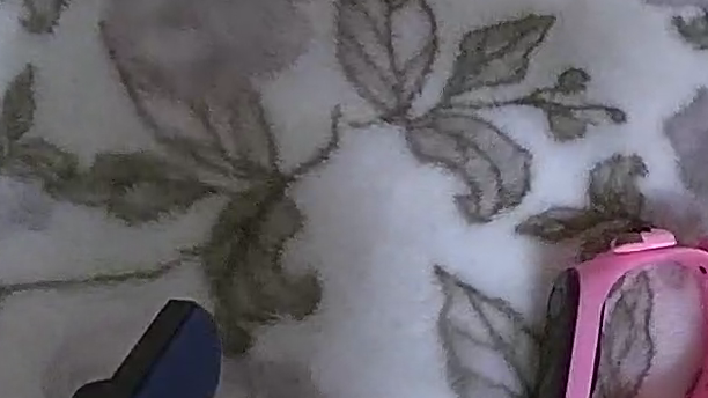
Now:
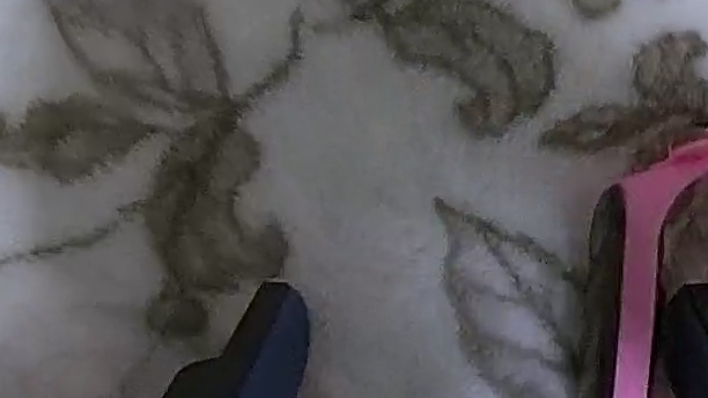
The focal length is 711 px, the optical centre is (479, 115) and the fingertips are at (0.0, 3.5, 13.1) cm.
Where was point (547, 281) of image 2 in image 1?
[513, 333]
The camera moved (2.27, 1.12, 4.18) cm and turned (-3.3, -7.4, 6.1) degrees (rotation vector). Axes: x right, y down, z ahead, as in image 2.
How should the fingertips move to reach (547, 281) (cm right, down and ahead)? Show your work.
Same point in image 1: (513, 333)
Lens distortion: small
Without the rotation = (513, 333) rotated by (3.3, 7.4, -6.1) degrees = (626, 282)
Parallax in x = 626 - 547 = 79 px
Pixels from centre = 626 - 479 = 147 px
Depth = (focal length · move right - pixels from centre · move ahead) / parallax = (711 · 2.27 - 147 · 4.18) / 79 = (1613.97 - 614.46) / 79 = 999.51 / 79 = 12.7 cm
Right of the camera = (x - centre x) · depth / focal length = (547 - 479) · 12.7 / 711 = 1.2 cm
Down from the camera = (y - centre y) · depth / focal length = (281 - 115) · 12.7 / 711 = 3.0 cm
From the fingertips = (right, down, depth) - fingertips = (1.2, 3.0, 12.7) - (0.0, 3.5, 13.1) = (1.2, -0.5, -0.4) cm
Would the fingertips close on that exact spot? yes
